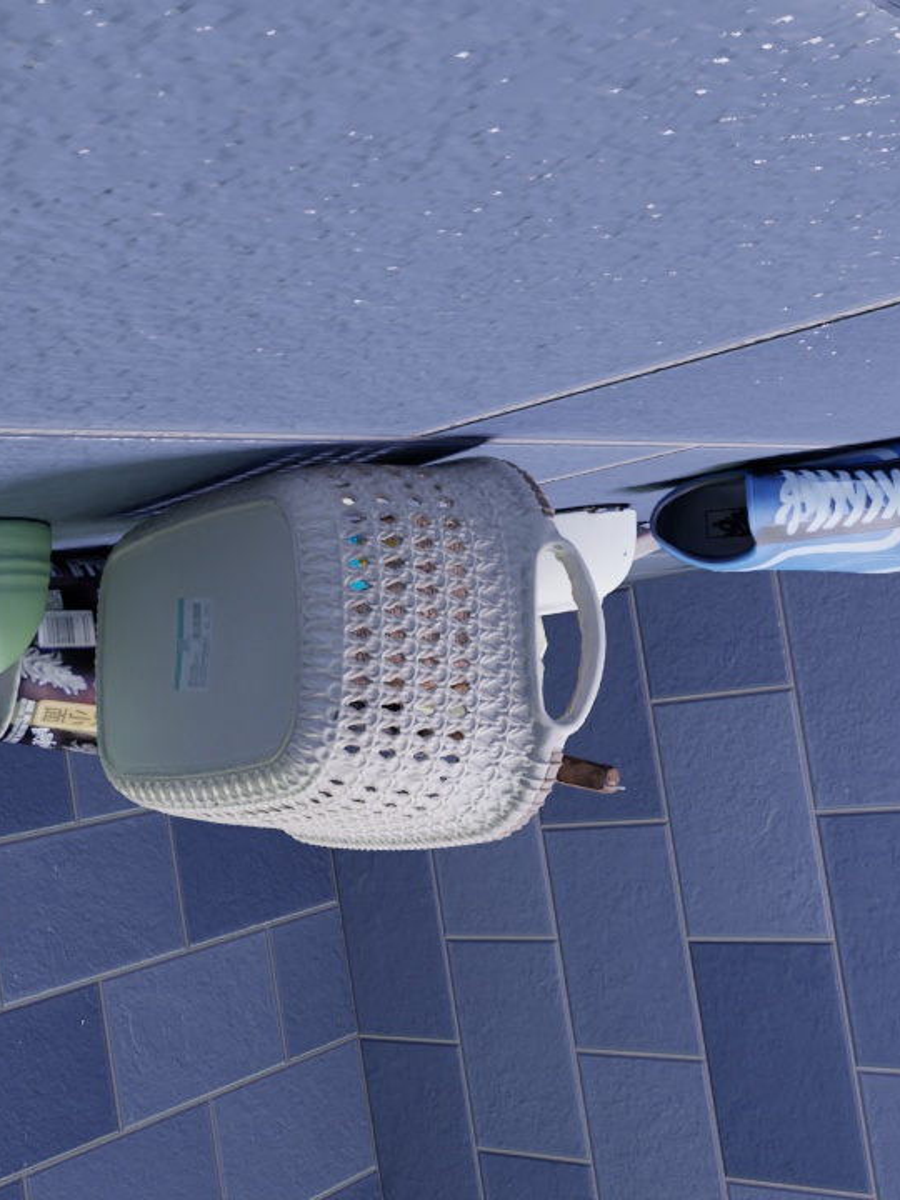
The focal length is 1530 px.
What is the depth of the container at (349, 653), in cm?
72.5
